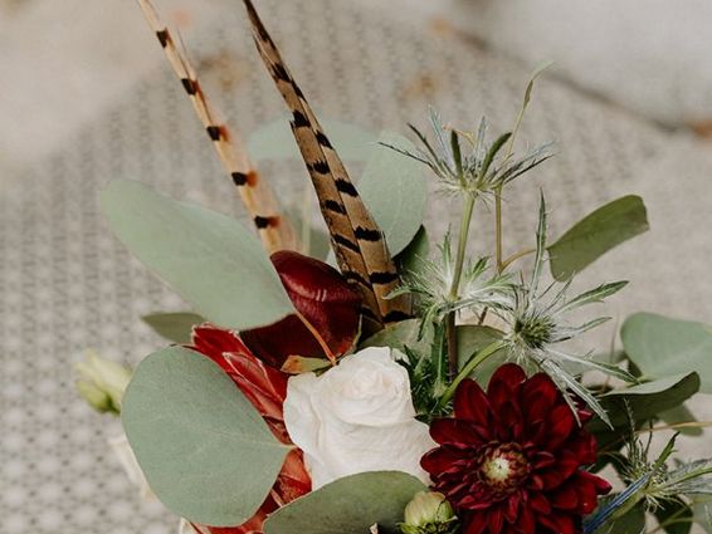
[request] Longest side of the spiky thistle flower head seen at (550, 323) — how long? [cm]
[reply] 8.8 centimeters.
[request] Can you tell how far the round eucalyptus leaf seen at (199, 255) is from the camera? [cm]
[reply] 61.3 centimeters.
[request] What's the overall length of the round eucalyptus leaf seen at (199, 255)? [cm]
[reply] 8.1 centimeters.
